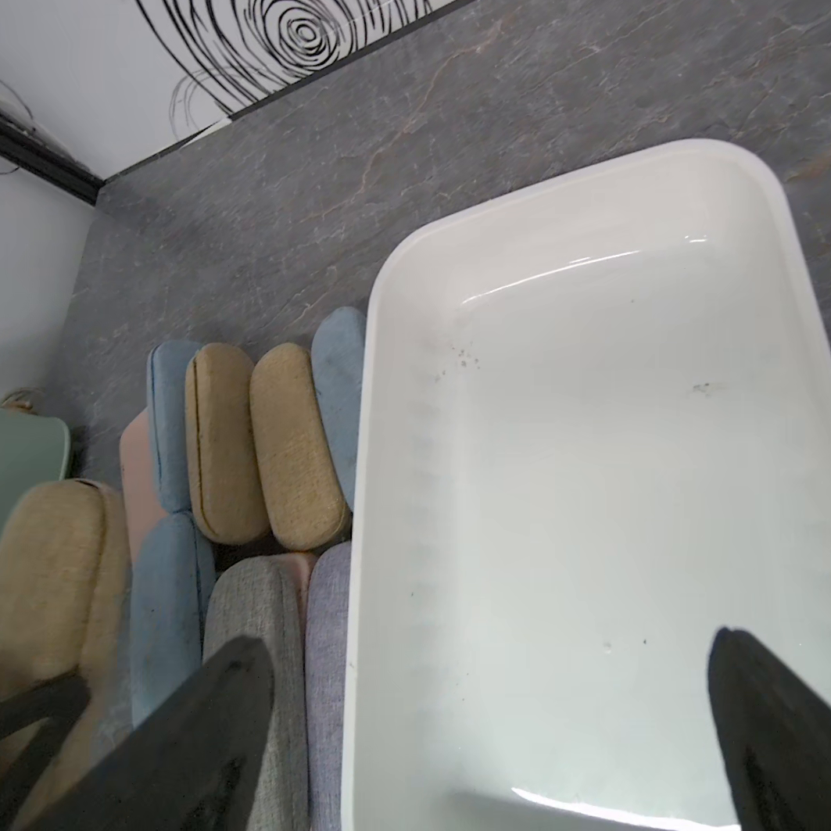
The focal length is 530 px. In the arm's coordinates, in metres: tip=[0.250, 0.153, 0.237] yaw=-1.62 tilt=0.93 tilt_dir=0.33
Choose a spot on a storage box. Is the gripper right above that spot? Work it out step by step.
Storage box: at (801, 284)
Where the gripper would land: (679, 612)
Error right in the image ≈ 0.079 m
Error up in the image ≈ 0.131 m
Image right, in the arm's axes = (cos(yaw), sin(yaw)) = (cos(-1.62), sin(-1.62)) = (-0.049, -0.999)
Image up, in the arm's axes = (-sin(yaw), cos(yaw)) = (0.999, -0.049)
Move = error right * image right + error up * image up = 0.079 * (-0.049, -0.999) + 0.131 * (0.999, -0.049) = (0.127, -0.085) m
New position = tip + move = (0.250, 0.153) + (0.127, -0.085) = (0.377, 0.068) m
Length of the move = sqrt(0.127^2 + (-0.085)^2) = 0.153 m
Lined up (within 0.02 m)? 0.153 >= 0.02, so no
